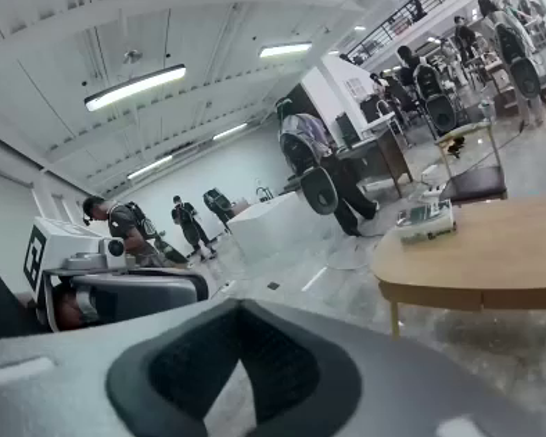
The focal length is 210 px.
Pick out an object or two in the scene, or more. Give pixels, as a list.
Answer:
- table (503, 253)

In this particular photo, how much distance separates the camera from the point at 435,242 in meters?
0.808

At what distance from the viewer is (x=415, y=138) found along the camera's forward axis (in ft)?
12.352

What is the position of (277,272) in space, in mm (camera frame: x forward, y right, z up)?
(2459, 63, -635)

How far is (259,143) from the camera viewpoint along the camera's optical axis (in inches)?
206.94

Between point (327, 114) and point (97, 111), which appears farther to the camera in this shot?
point (327, 114)

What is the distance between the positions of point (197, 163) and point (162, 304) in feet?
16.954

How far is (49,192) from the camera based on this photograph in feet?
6.449

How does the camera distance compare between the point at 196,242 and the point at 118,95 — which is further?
the point at 196,242

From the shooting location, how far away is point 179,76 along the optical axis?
6.615ft

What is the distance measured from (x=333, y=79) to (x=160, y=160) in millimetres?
4454

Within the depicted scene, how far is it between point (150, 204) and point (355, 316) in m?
4.764

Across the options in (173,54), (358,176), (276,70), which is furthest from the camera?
(276,70)

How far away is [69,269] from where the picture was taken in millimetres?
132

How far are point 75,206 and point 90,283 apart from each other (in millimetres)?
4488

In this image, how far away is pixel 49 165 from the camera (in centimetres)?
193.3

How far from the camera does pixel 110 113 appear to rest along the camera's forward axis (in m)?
2.183

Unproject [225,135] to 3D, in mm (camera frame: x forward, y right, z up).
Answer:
(4985, -1196, 2128)
